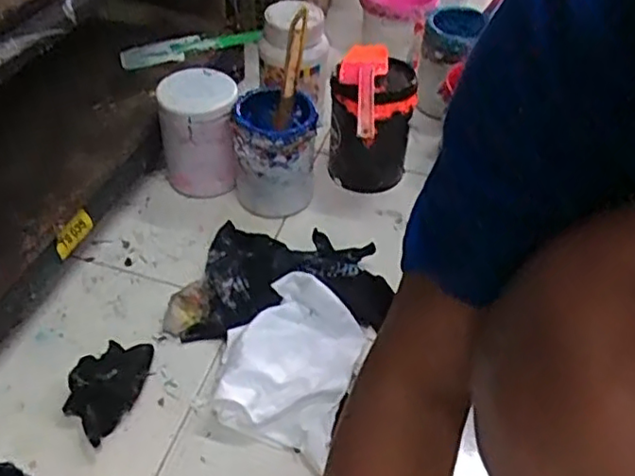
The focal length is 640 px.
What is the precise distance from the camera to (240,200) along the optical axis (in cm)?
83.9

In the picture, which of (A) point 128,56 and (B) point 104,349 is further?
(A) point 128,56

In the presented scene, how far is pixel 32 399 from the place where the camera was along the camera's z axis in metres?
0.640

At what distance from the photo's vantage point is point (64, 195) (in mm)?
720

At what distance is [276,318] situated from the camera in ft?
2.265

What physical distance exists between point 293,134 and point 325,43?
235mm

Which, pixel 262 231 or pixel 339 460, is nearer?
pixel 339 460

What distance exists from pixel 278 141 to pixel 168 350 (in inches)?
10.56

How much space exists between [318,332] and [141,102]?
0.419 meters

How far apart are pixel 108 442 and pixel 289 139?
0.383m

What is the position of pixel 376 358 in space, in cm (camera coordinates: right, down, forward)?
(3.8, 7.8, 42.0)

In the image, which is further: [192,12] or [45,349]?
[192,12]

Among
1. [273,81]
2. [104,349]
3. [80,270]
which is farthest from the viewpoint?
[273,81]

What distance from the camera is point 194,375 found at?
0.670 m

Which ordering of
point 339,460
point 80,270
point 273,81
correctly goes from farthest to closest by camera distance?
point 273,81, point 80,270, point 339,460

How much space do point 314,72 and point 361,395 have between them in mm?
588

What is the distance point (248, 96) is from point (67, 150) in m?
0.242

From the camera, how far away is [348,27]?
4.201ft

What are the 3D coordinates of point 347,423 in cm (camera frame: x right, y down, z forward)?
(1.9, 12.1, 42.1)

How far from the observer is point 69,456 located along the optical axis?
614mm

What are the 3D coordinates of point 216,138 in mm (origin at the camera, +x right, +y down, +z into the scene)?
(-125, -123, 793)

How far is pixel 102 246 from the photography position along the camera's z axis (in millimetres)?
788

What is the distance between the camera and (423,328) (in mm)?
395
